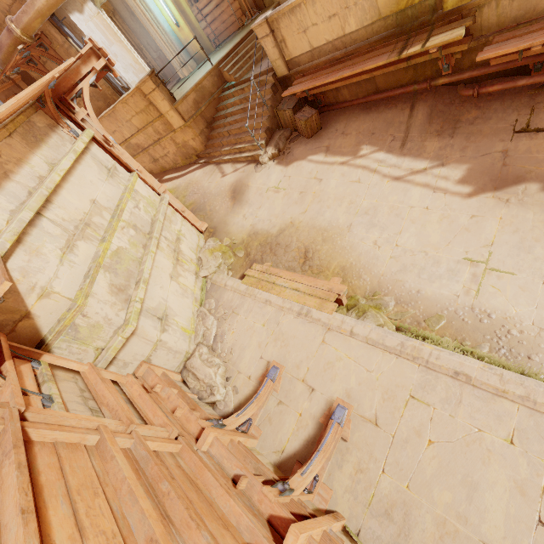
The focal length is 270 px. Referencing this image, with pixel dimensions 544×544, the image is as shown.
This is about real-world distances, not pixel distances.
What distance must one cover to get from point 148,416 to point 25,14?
1216 centimetres

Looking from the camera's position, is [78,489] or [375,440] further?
[375,440]

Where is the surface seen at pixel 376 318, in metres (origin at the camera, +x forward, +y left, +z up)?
(5.09, -1.95, -0.87)

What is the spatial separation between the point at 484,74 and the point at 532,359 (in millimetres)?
6257

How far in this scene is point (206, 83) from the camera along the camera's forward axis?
10.4m

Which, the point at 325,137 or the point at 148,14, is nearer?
the point at 325,137

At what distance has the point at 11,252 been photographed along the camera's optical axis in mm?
4055

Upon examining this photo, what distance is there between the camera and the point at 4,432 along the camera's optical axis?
225cm

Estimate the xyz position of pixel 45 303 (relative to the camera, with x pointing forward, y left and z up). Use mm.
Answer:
(4289, 3572, -503)

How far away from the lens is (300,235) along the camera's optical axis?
7.21m

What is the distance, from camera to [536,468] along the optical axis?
9.71 ft

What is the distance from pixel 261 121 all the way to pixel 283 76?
151 centimetres

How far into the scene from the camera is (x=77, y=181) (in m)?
5.57

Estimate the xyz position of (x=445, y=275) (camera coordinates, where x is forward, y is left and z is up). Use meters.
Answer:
(5.34, -3.41, -0.08)

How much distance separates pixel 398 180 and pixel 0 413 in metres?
7.92

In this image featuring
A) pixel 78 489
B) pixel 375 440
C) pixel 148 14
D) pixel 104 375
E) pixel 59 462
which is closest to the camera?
pixel 78 489

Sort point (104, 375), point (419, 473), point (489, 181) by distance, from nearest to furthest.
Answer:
point (419, 473) < point (104, 375) < point (489, 181)

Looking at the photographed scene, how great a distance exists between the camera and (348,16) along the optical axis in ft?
21.8

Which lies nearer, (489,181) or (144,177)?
(489,181)

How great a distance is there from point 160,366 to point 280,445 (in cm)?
297

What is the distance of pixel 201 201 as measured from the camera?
9930mm

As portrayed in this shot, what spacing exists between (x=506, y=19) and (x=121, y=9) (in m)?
14.0

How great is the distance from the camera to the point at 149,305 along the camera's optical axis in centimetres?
582
